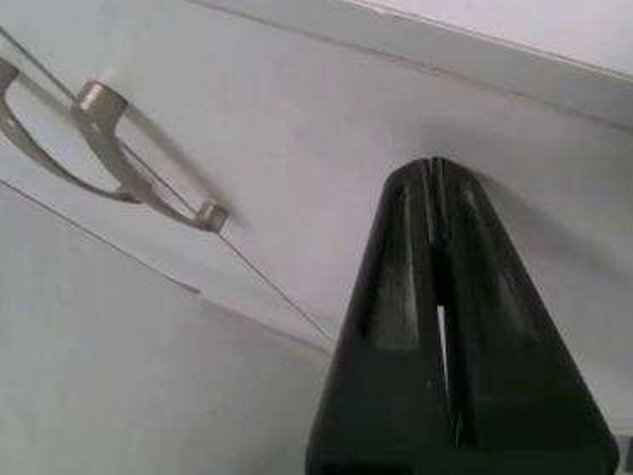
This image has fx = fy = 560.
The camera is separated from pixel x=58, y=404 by 98.8cm.
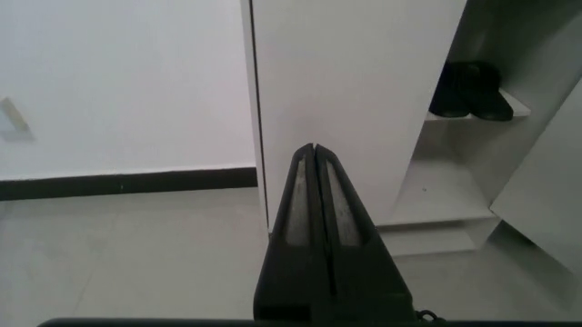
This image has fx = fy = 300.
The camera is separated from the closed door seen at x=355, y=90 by 40.5cm.
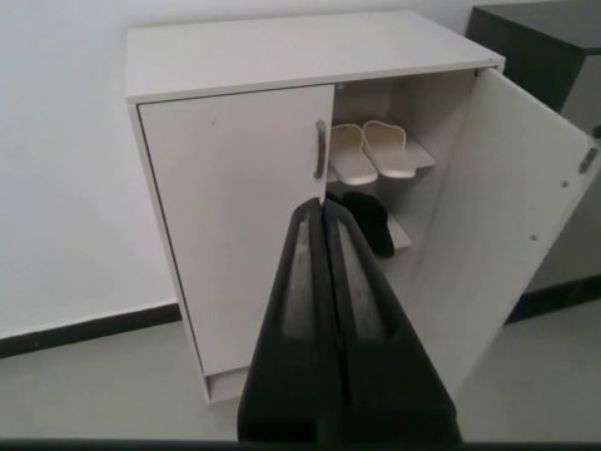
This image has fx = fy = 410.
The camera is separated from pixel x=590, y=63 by 65.6cm.
